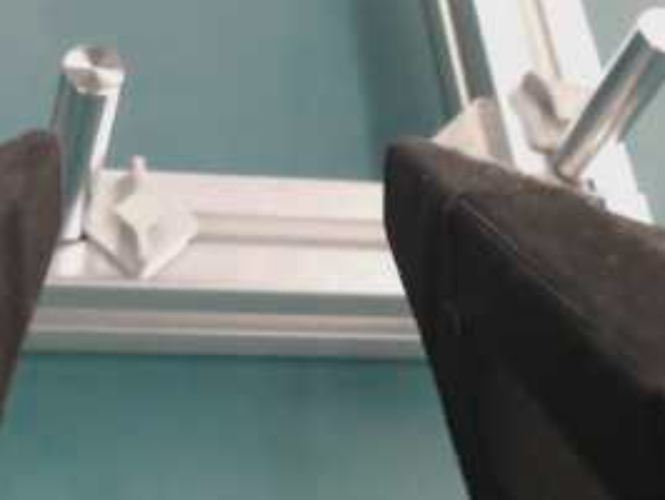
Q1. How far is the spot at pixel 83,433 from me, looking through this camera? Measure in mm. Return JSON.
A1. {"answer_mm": 342}

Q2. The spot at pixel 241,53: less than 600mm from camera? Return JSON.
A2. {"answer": true}

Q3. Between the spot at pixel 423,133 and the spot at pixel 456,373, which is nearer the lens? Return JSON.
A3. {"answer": "spot at pixel 456,373"}

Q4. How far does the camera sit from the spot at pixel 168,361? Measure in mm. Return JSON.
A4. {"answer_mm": 357}

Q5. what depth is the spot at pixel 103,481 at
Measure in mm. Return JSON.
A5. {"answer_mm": 338}

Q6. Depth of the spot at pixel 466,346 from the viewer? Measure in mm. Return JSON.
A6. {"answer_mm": 139}

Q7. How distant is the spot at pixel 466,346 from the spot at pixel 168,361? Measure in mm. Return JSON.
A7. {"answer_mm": 224}

